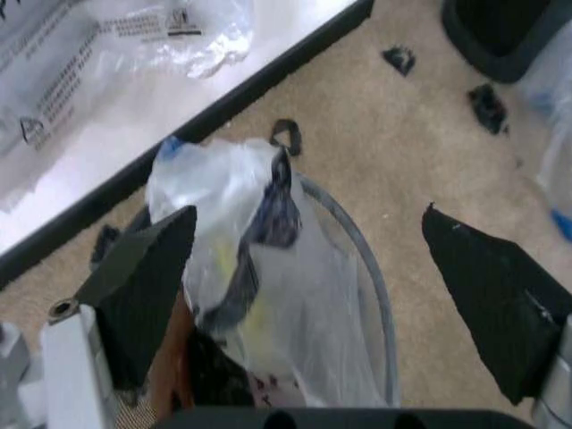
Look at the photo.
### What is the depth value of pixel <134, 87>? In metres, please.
Looks like 0.399m.

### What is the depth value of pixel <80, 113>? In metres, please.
Looks like 0.301m.

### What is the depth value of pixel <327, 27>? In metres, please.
Looks like 0.601m.

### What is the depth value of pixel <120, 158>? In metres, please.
Looks like 0.460m.

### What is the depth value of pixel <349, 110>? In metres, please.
Looks like 0.601m.

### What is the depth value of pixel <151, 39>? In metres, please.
Looks like 0.326m.

